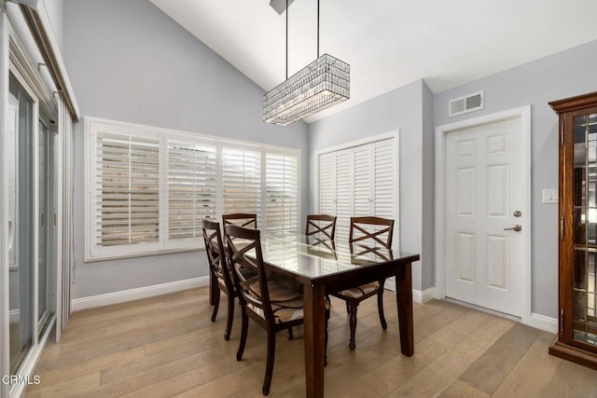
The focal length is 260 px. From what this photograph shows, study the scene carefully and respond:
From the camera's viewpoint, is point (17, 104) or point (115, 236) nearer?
point (17, 104)

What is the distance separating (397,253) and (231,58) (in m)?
3.29

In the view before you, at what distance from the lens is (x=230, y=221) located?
3.44m

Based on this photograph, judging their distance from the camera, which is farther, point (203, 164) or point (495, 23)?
point (203, 164)

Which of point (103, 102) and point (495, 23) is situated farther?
point (103, 102)

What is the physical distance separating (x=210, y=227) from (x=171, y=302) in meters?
1.48

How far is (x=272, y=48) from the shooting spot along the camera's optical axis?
327cm

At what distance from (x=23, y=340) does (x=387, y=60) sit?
3.89 metres

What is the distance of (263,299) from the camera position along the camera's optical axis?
1550 mm

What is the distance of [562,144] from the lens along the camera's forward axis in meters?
1.93

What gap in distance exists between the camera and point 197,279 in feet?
11.4

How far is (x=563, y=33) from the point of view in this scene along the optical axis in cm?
213

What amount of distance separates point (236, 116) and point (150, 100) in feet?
3.53

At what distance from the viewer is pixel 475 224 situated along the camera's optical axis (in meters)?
2.87

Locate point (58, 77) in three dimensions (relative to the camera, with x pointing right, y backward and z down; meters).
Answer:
(-1.74, -1.91, -0.88)

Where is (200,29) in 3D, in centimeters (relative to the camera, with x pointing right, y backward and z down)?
(-123, -331, -213)

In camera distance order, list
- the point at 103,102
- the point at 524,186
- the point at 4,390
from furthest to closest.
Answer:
the point at 103,102 → the point at 524,186 → the point at 4,390

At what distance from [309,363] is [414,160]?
2.44 meters

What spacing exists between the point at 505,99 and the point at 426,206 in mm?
1270

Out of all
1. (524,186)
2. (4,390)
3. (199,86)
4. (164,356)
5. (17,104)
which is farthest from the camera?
(199,86)

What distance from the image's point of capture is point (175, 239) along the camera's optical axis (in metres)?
3.29

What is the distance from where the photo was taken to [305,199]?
455cm

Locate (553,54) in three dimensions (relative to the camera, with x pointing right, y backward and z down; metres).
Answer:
(2.21, -2.28, -1.25)
